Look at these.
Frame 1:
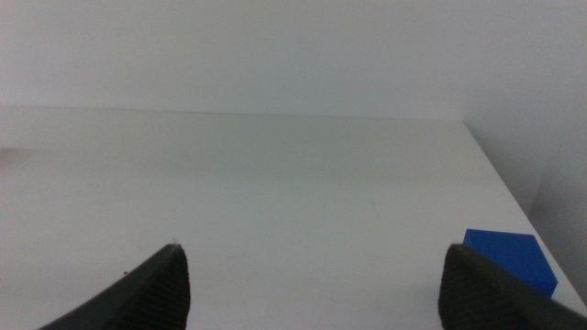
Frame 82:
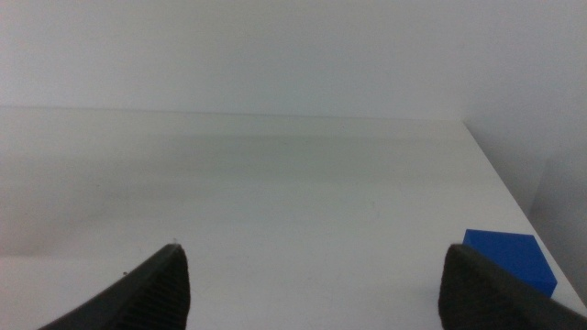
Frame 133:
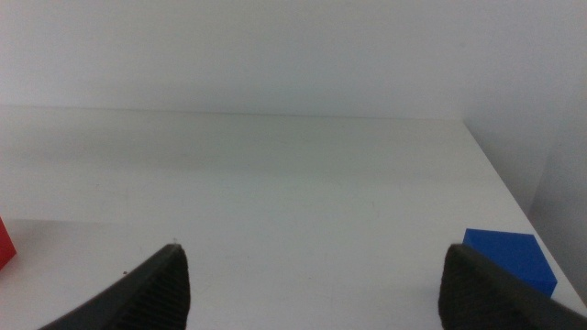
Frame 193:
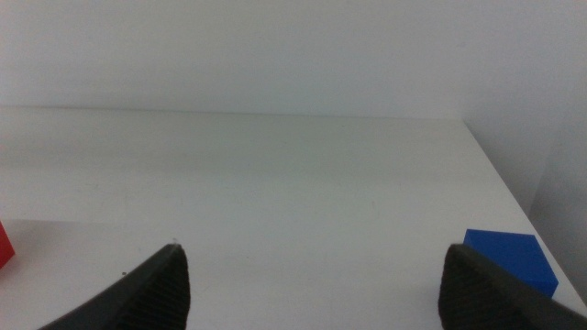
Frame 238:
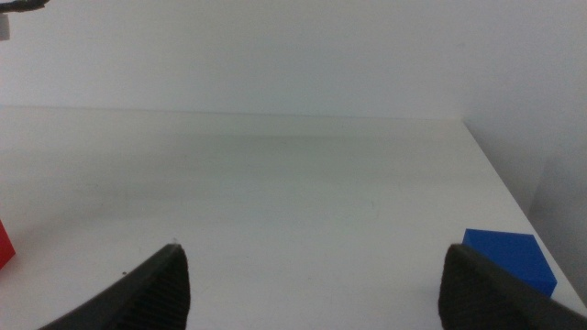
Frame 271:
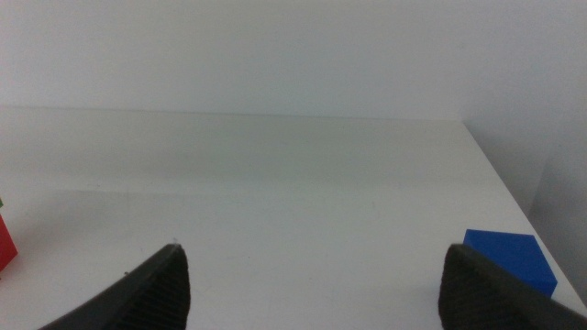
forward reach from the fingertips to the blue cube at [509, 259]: 14 centimeters
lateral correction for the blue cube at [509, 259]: 14 centimeters to the right
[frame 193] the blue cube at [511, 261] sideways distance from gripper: 14 centimeters to the right
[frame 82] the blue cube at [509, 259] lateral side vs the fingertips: Right
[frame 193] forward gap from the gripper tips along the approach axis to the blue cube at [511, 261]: 14 centimeters
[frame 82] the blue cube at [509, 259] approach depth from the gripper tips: 14 centimeters
